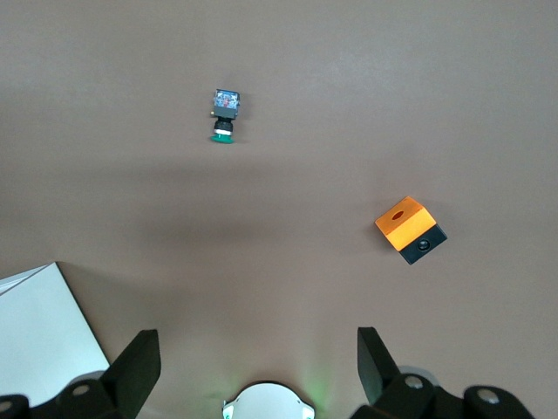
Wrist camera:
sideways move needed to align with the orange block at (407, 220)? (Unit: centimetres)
Right: 20.3 centimetres
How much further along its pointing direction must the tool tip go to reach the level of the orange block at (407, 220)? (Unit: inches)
About 13.4 inches
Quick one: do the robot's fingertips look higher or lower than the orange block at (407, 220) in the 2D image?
Lower
